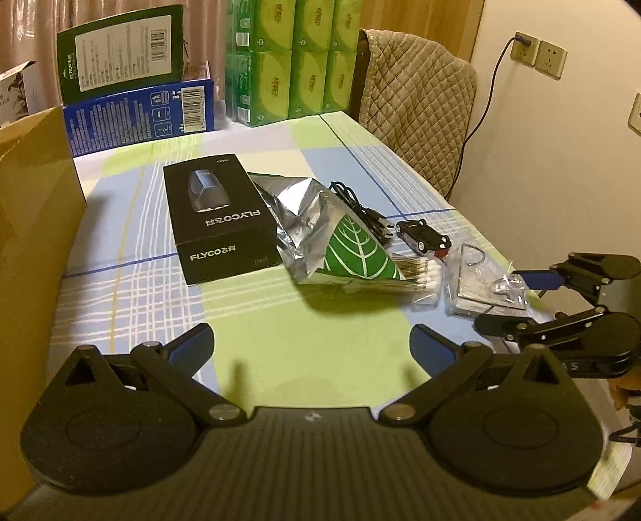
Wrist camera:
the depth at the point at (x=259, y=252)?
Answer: 23.3 centimetres
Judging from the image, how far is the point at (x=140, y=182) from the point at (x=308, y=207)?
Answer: 22.8 centimetres
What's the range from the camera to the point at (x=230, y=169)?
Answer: 27.2 centimetres
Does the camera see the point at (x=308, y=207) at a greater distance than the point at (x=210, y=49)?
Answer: no
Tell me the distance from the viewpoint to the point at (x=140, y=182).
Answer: 31.8 centimetres
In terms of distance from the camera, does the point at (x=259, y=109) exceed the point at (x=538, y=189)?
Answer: no
